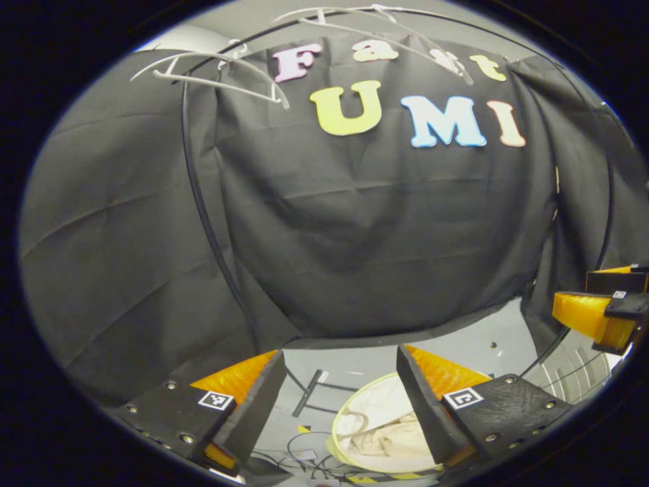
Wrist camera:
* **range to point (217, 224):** 82.7 centimetres.
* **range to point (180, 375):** 56.2 centimetres.
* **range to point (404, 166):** 70.8 centimetres.
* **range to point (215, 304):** 74.9 centimetres.
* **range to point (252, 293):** 89.9 centimetres.
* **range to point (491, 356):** 62.7 centimetres.
